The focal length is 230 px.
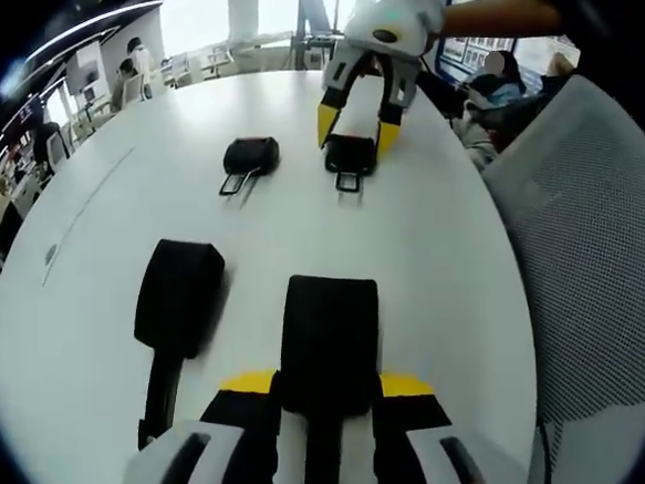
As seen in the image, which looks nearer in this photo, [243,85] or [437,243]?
[437,243]

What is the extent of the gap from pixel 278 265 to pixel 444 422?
0.140 meters

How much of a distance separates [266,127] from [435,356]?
1.056ft

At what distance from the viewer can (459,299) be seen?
0.150 meters

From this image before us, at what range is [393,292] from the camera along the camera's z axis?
0.504ft

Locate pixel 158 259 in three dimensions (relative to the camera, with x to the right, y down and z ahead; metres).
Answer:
(-0.108, 0.010, 0.127)

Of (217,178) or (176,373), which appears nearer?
(176,373)

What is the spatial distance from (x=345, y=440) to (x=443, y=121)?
18.46 inches

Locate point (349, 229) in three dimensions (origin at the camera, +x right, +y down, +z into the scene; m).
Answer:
(0.021, -0.010, 0.185)

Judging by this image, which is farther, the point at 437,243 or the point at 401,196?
the point at 401,196

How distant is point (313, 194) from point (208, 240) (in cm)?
10.0

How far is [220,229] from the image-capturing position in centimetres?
18.2

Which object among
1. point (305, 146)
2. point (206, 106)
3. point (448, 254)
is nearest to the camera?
point (448, 254)

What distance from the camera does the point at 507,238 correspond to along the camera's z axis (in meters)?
0.188

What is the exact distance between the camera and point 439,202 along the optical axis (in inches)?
8.29

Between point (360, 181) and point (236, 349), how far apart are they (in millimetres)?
179

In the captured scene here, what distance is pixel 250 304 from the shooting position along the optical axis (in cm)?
14.6

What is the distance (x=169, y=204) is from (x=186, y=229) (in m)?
0.051

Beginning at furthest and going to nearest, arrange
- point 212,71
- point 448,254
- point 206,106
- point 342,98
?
point 212,71, point 206,106, point 342,98, point 448,254

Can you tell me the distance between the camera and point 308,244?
0.575 ft

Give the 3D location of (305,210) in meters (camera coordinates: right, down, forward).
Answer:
(-0.014, -0.026, 0.195)

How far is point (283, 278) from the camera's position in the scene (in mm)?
158

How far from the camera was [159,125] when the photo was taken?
1.118 feet
